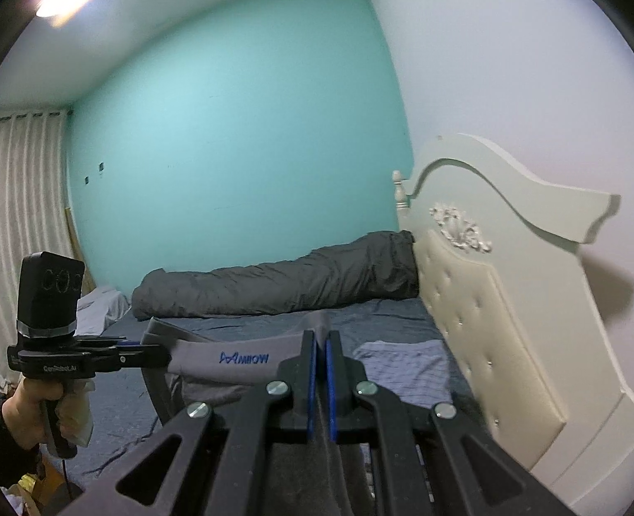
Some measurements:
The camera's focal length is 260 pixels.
Input: Judging from the image, how far is the waistband at [237, 357] from the rolled dark duvet at [278, 283]? I need it in centimeters. Roughly is fine. Answer in JSON.
Output: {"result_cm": 112}
Input: Judging from the image, how far is the spot at [138, 419] from the spot at [377, 180]? I need it in centimeters. Roughly is fine. Answer in JSON.
Output: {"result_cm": 154}
Input: Judging from the image, how far is the spot at [495, 102] from the spot at [152, 292]? I need it in centimeters. Roughly is fine. Answer in JSON.
Output: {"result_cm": 179}
